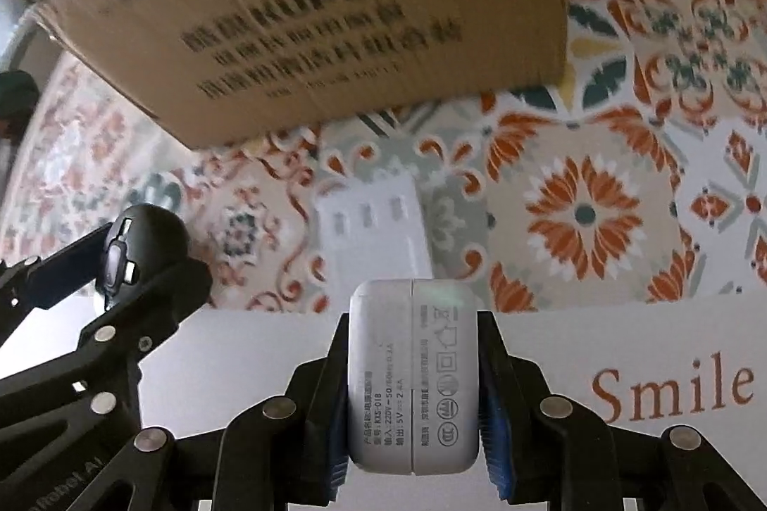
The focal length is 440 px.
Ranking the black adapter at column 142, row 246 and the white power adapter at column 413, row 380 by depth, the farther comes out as the black adapter.
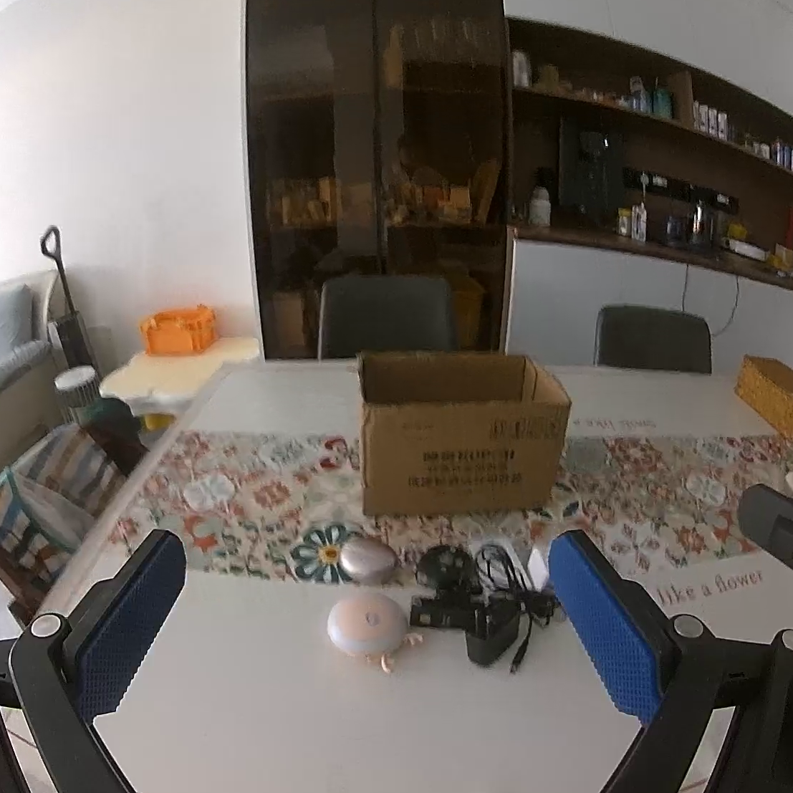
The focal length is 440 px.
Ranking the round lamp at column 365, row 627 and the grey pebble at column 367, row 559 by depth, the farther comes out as the grey pebble.
